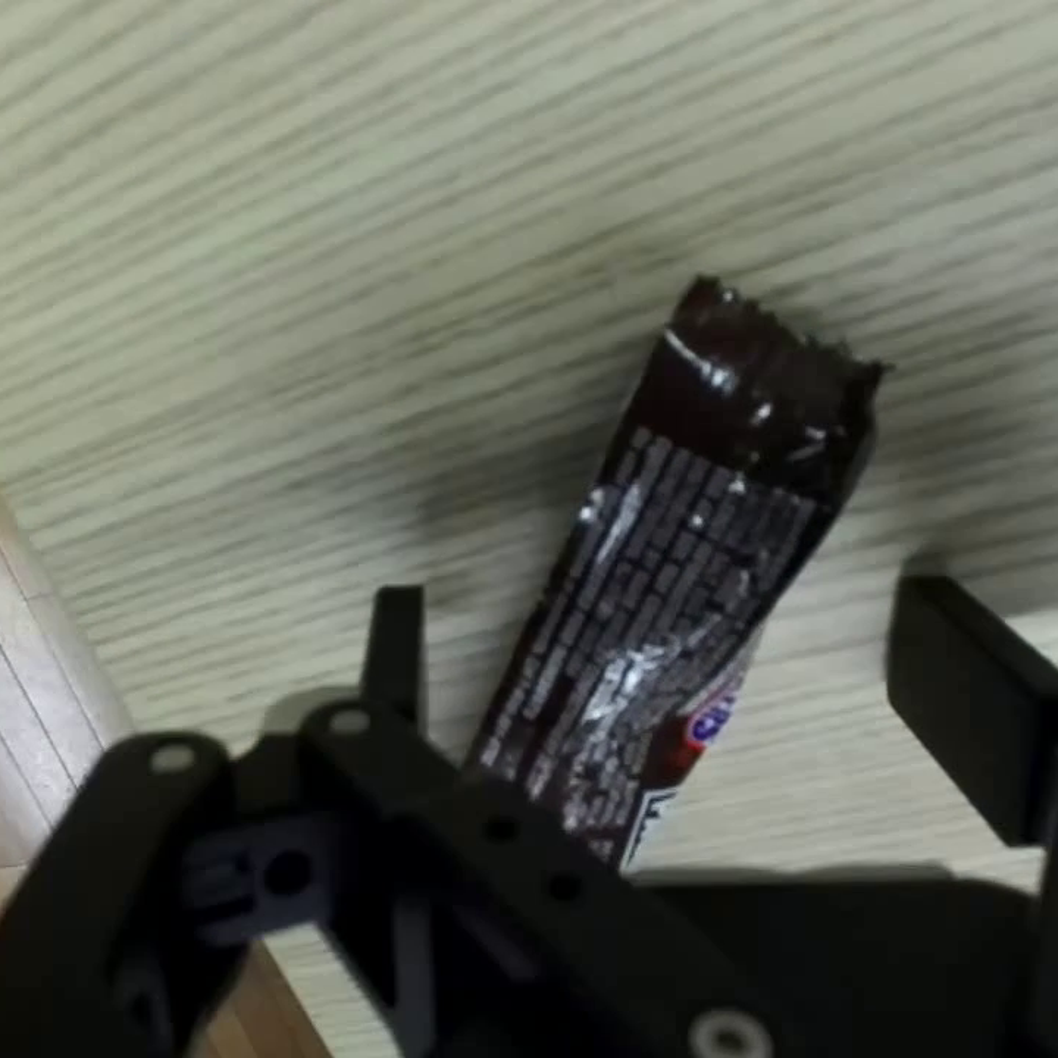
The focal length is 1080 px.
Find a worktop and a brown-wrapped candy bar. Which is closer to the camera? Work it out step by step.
Worktop: pixel (174, 369), depth ≈ 16.8 cm
Brown-wrapped candy bar: pixel (667, 588), depth ≈ 14.3 cm
Comparison: 14.3 < 16.8
Answer: brown-wrapped candy bar
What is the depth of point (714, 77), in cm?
13.6
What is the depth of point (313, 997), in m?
0.209
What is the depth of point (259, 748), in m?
0.125
